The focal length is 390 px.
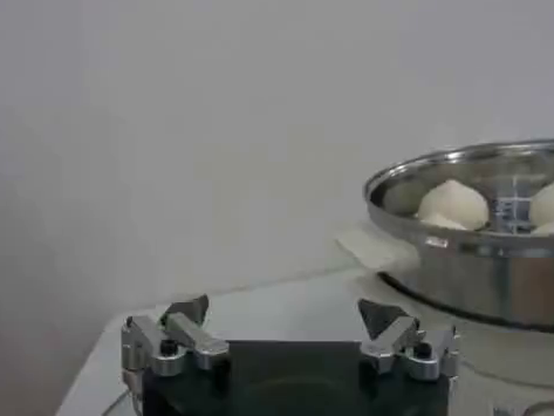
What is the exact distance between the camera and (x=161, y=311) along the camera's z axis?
694 mm

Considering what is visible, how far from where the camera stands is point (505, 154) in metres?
0.48

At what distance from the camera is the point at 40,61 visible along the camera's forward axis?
1.897 feet

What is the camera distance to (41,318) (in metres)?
0.71

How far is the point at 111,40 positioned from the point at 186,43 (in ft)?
0.37

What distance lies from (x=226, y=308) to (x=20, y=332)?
0.42 meters

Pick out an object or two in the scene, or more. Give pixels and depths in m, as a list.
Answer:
- steamer (514, 257): 0.265 m

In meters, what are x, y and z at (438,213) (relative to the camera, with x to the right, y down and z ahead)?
(0.184, 0.007, 0.445)

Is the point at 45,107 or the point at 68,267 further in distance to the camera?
the point at 68,267

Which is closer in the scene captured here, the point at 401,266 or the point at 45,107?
the point at 401,266

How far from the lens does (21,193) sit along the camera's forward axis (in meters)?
0.64

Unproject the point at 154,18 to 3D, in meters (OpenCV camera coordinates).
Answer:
(-0.184, -0.283, 0.569)

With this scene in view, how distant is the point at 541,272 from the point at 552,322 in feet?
0.13

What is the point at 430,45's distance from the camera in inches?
23.69

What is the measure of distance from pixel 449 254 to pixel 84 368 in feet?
1.84

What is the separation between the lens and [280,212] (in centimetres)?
67.3

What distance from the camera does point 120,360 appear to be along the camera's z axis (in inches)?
23.03
